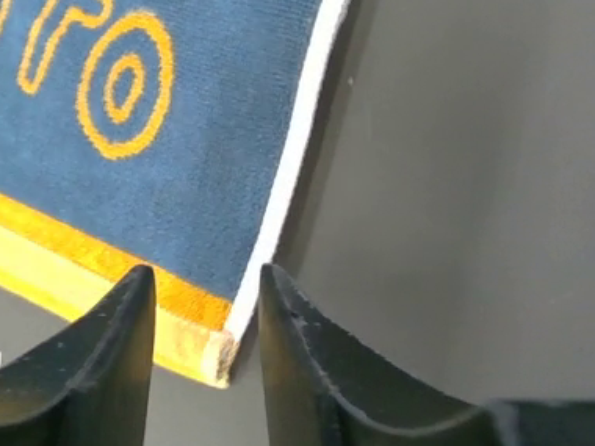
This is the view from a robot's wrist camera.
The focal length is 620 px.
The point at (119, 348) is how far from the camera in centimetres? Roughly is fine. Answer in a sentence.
Judging by eye, the point at (119, 348) is 9 cm from the camera.

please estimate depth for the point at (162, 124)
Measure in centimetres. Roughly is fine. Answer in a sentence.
The point at (162, 124) appears at a camera distance of 20 cm.

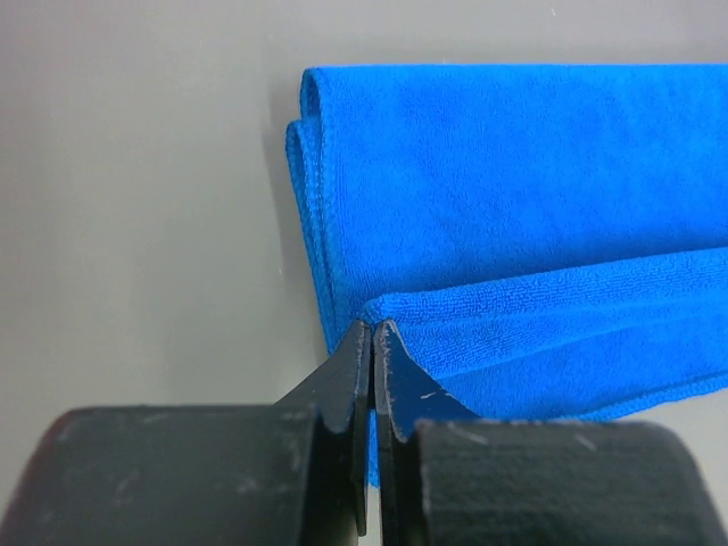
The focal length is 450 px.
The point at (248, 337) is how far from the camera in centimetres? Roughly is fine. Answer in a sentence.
Judging by eye, the point at (248, 337) is 18 cm from the camera.

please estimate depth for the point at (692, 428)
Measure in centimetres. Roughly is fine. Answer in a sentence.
The point at (692, 428) appears at a camera distance of 24 cm.

